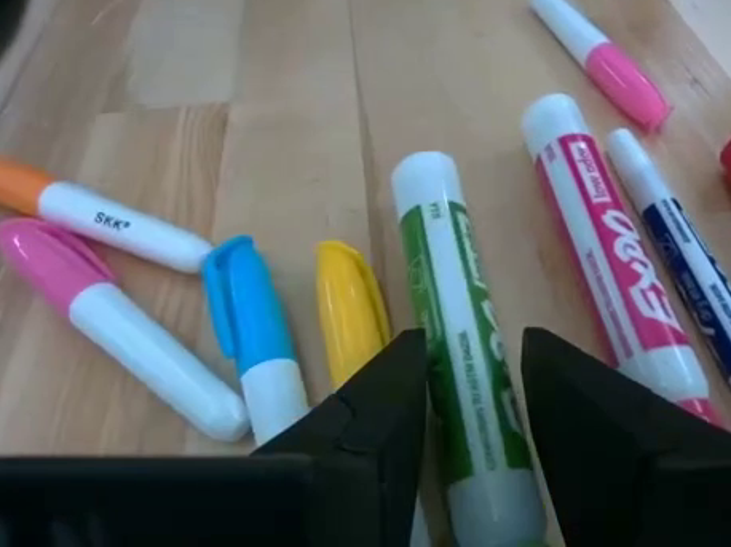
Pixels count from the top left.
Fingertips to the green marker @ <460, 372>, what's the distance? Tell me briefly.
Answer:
0.010 meters, roughly.
